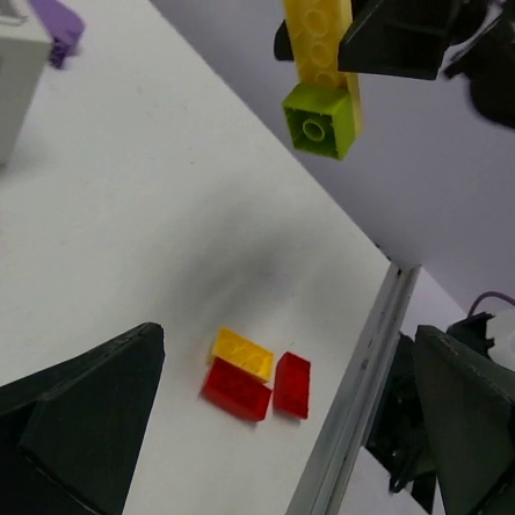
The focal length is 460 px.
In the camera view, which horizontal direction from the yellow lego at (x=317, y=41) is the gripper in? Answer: left
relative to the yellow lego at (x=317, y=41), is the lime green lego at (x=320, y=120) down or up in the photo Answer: down
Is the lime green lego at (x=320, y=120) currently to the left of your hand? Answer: Nope.
